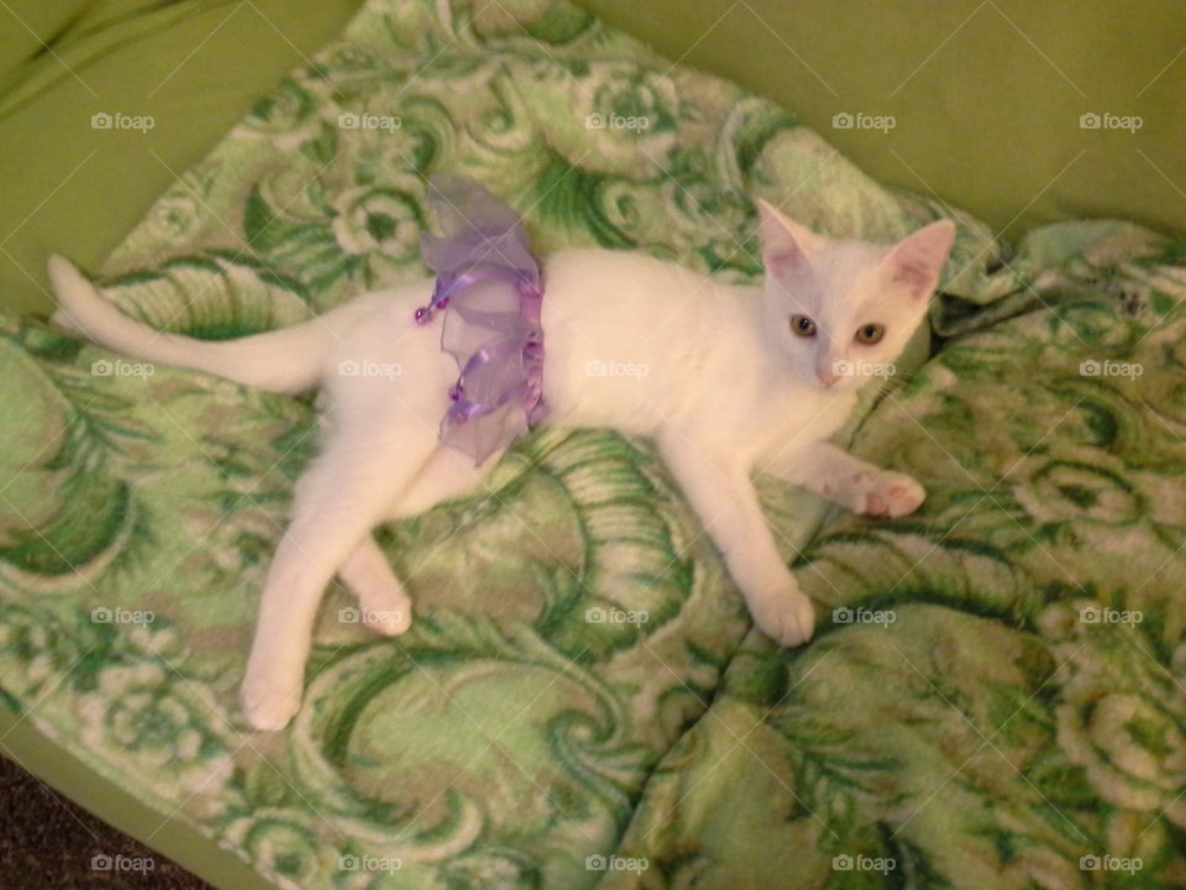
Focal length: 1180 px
Width across the purple ribbon seen at column 484, row 318, please. Round it.
approximately 7 cm
